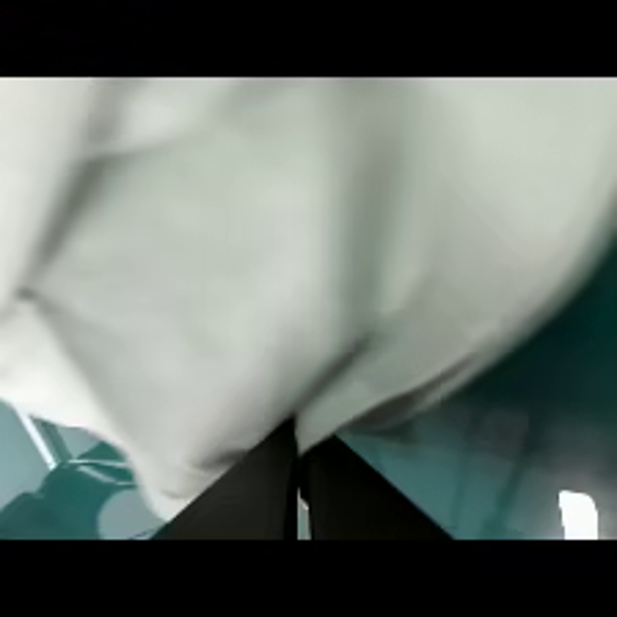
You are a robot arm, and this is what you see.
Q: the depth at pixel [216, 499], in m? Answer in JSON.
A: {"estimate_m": 0.118}
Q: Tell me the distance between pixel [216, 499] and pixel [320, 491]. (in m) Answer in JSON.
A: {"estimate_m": 0.022}
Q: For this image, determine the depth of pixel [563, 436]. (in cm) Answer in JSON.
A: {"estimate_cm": 13.2}
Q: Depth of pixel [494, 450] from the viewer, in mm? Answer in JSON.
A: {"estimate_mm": 144}
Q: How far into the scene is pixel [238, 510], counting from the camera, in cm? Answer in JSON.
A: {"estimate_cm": 11.2}
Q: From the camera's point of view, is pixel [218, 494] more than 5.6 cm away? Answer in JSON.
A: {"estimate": true}
